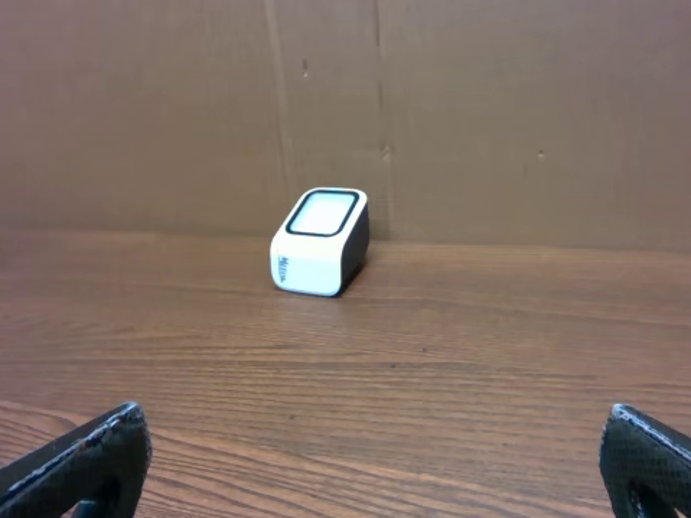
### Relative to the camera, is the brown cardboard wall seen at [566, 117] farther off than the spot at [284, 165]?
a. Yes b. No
b

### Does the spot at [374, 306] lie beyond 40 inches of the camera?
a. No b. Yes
a

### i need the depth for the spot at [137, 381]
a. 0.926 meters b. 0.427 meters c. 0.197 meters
b

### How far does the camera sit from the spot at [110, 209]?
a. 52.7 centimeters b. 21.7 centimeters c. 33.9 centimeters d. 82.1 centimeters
d

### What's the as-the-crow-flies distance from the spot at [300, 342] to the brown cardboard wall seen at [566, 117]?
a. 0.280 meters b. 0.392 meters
b

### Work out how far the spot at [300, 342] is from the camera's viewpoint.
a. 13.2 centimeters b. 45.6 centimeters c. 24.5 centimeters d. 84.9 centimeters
b

